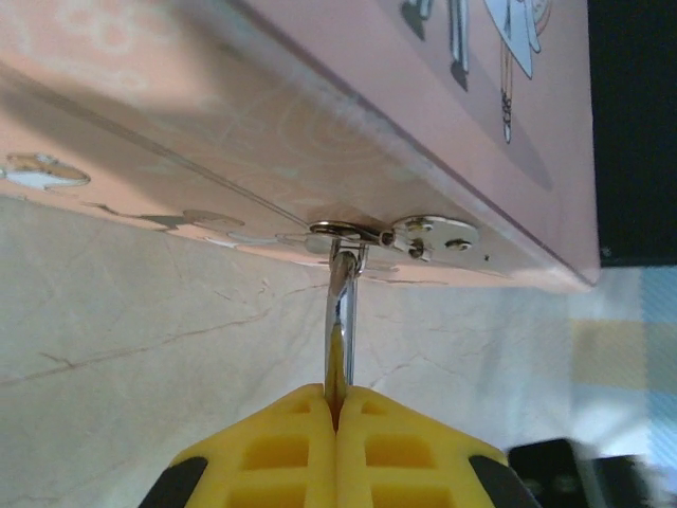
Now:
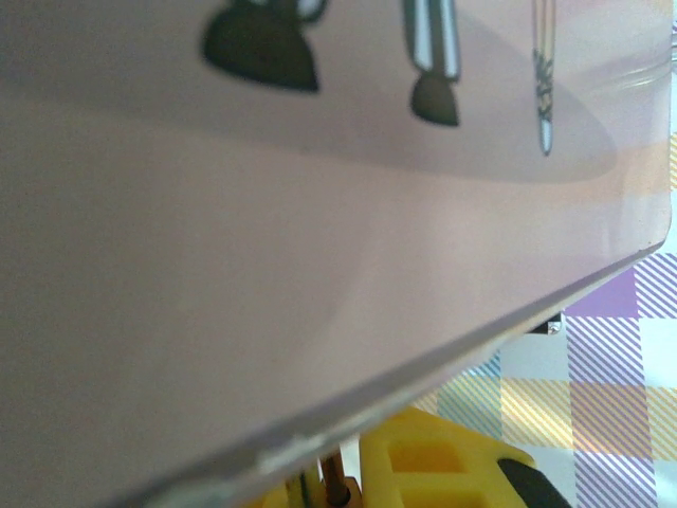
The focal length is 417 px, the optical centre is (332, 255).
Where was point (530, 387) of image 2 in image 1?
out of view
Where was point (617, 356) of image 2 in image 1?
out of view
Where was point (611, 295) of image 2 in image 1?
out of view
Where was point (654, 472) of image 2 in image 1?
out of view
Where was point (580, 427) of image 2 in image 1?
out of view
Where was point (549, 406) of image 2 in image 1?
out of view
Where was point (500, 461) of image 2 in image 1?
on the gripper
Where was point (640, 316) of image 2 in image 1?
out of view
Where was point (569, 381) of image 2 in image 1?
out of view
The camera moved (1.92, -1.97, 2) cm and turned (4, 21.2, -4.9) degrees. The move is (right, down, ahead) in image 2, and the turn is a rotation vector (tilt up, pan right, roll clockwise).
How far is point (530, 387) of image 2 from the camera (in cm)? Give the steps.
Match in image 1: out of view, so can't triangulate
Depth ≈ 57.4 cm
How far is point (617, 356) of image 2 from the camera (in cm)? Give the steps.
Match in image 1: out of view, so can't triangulate
Depth ≈ 55.1 cm
